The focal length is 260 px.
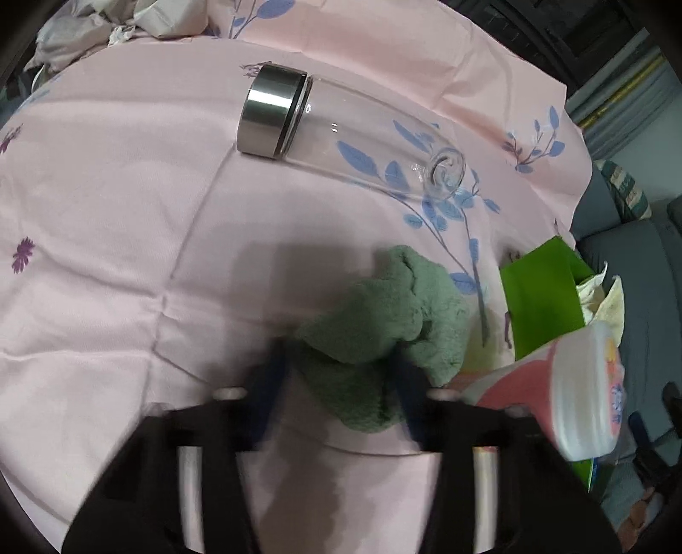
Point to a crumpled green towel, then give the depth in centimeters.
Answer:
(383,324), 11.6 centimeters

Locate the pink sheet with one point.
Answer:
(106, 192)

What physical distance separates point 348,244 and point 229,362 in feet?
0.33

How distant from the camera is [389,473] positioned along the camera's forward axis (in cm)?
11.4

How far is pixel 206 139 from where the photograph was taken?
0.15 m

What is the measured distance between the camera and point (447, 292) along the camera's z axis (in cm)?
14.6

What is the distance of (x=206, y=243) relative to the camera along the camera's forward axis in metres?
0.13

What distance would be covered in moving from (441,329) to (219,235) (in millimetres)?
134

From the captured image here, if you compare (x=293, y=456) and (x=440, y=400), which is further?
(x=293, y=456)

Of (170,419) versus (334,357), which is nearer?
(170,419)

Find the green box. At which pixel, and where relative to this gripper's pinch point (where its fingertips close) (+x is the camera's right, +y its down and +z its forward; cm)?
(541, 294), offset (16.8, -2.2, 4.2)

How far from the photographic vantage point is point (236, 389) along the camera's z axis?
3.19 inches

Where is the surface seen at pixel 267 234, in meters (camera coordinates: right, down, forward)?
(-0.043, -0.026, 0.145)

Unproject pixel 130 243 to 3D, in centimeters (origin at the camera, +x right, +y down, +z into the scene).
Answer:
(-11.6, -2.0, 10.8)

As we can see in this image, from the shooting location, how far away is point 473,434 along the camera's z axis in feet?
0.19

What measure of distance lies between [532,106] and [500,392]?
0.55 metres

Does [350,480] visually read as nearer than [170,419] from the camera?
No

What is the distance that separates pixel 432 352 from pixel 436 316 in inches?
0.81

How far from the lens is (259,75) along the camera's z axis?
115 mm

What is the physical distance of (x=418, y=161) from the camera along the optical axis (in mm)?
184
